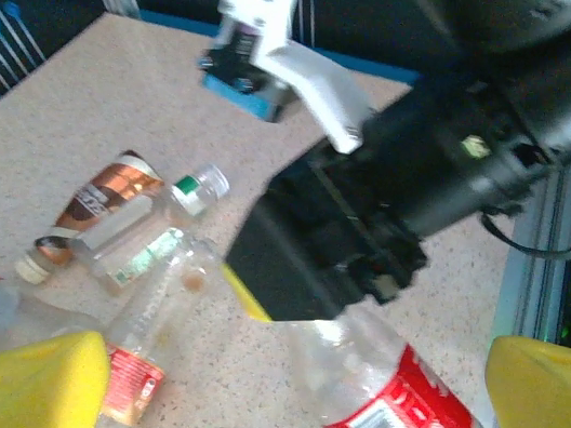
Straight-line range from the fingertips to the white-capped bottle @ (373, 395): 11.2 centimetres.
